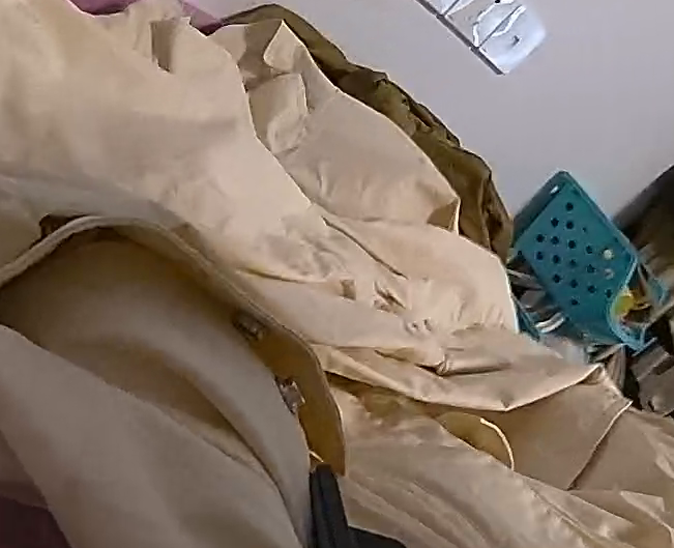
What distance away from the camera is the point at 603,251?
3.369 feet

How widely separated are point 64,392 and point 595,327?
3.565 ft

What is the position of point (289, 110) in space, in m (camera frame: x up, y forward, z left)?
(0.123, 0.467, 0.034)

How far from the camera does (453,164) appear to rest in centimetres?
63.7

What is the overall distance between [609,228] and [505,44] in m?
0.41

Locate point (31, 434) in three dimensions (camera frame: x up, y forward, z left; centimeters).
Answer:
(-2.2, 7.8, 4.1)

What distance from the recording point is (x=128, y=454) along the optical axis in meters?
0.08

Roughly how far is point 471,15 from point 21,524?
713mm

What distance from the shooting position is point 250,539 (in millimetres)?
77

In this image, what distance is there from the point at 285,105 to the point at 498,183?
0.65 metres

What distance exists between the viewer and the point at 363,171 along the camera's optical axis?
0.47 metres

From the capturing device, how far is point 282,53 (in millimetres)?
500

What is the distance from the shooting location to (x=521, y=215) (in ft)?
3.73

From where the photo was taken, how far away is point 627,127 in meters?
1.06

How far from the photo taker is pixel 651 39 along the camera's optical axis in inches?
34.85

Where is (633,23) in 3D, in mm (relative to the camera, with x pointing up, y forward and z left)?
(377, 836, -454)
